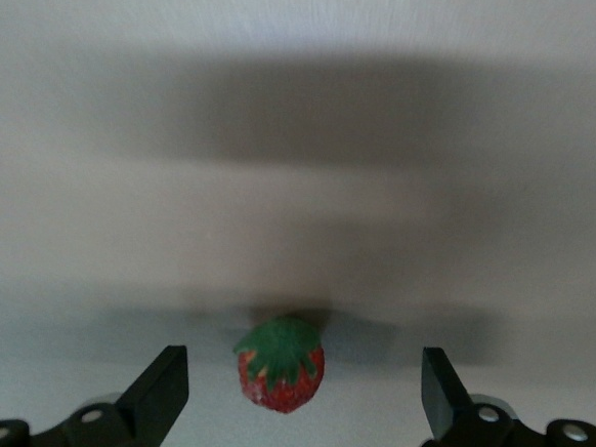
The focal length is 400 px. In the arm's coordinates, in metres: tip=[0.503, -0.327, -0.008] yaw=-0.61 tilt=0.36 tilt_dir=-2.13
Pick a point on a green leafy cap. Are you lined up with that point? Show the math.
Green leafy cap: at (280, 373)
Spot straight below the gripper: (306, 355)
Gap right in the image ~ -0.007 m
Gap up in the image ~ 0.016 m (as if seen from straight overhead; perspective puts the point's pixel below the landing spot)
Image right, in the arm's axes = (cos(yaw), sin(yaw)) = (cos(-0.61), sin(-0.61)) = (0.820, -0.573)
Image up, in the arm's axes = (-sin(yaw), cos(yaw)) = (0.573, 0.820)
Move = gap right * image right + gap up * image up = -0.007 * (0.820, -0.573) + 0.016 * (0.573, 0.820) = (0.003, 0.017) m
New position = tip + move = (0.503, -0.327) + (0.003, 0.017) = (0.506, -0.310) m
Length of the move = sqrt(0.003**2 + 0.017**2) = 0.017 m
Lined up (within 0.02 m)? 0.017 < 0.02, so yes
